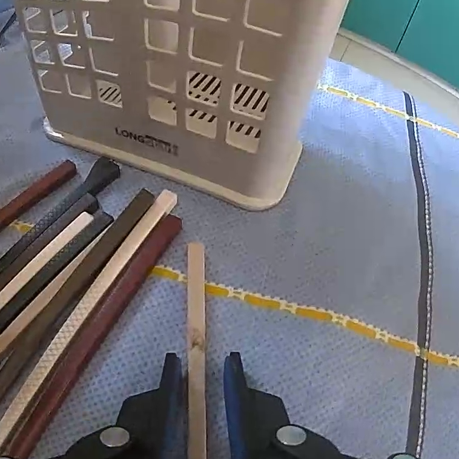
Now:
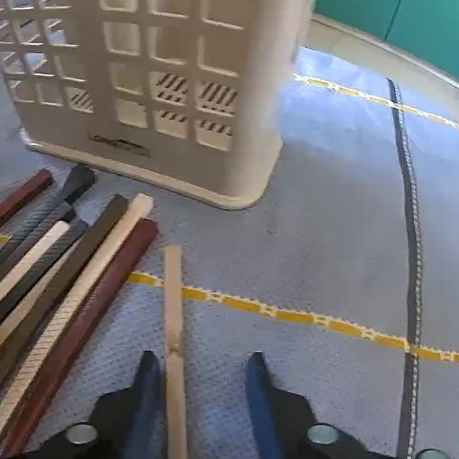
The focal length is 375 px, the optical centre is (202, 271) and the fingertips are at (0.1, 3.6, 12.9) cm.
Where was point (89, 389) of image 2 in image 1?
[110, 381]
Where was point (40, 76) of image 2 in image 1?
[70, 67]
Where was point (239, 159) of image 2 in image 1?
[265, 162]
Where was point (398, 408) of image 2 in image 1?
[407, 410]
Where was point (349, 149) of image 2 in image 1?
[365, 157]
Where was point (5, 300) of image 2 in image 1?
[24, 290]
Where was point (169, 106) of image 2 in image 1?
[200, 106]
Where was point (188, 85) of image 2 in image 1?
[221, 86]
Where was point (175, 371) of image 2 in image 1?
[196, 365]
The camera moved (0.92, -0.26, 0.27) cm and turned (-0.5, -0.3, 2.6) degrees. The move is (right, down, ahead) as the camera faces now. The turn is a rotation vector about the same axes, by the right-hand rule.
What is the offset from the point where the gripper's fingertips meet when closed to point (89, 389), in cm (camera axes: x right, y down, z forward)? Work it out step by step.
In image 1: (110, 381)
Lens distortion: too large to triangulate
Depth by eye ≈ 11.9 cm
Right of the camera ≈ -3.8 cm
Down from the camera ≈ 4.0 cm
Offset = (right, down, depth) - fingertips = (-3.8, 4.0, 11.9) - (0.1, 3.6, 12.9) = (-3.9, 0.4, -1.0) cm
Between the fingers? maybe
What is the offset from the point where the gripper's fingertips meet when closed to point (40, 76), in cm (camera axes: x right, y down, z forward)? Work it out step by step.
In image 1: (70, 67)
Lens distortion: too large to triangulate
Depth by eye ≈ 13.3 cm
Right of the camera ≈ -6.9 cm
Down from the camera ≈ -8.3 cm
Offset = (right, down, depth) - fingertips = (-6.9, -8.3, 13.3) - (0.1, 3.6, 12.9) = (-7.0, -11.9, 0.4) cm
Between the fingers? no
